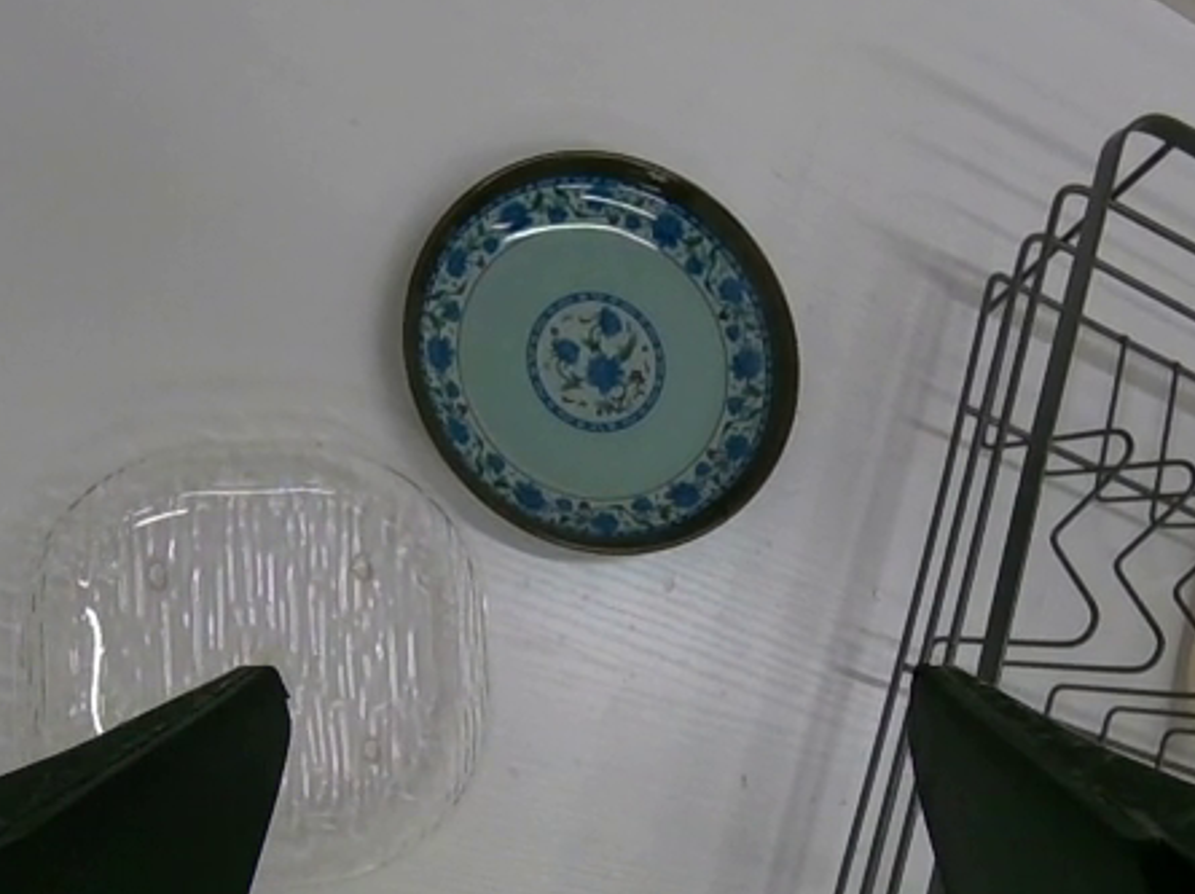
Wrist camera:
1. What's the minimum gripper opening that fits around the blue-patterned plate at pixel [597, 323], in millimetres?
Somewhere near 150 mm.
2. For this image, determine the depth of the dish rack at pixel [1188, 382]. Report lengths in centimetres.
Around 48.8 cm.
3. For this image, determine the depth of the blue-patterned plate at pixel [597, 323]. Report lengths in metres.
Depth: 0.394 m.
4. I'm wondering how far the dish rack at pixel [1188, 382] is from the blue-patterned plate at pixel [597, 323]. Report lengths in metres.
About 0.289 m.
